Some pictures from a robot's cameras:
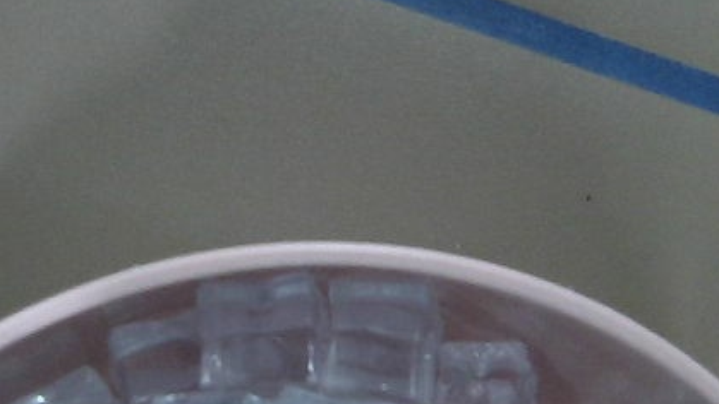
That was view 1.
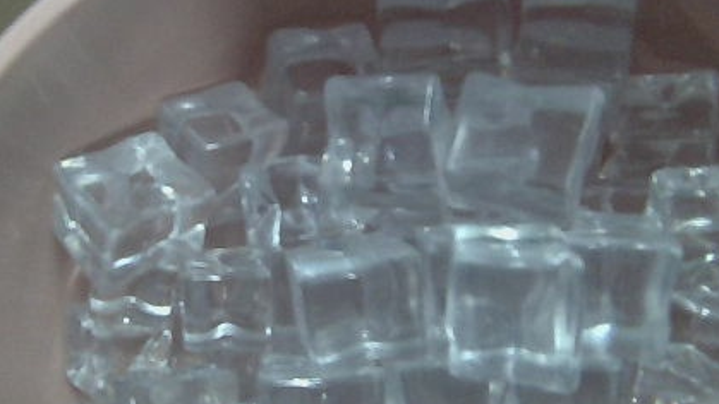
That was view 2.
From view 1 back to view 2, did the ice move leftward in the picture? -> no
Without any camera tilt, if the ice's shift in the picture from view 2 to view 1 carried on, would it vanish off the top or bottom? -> bottom
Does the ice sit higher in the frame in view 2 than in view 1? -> yes
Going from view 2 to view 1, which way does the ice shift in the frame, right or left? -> left
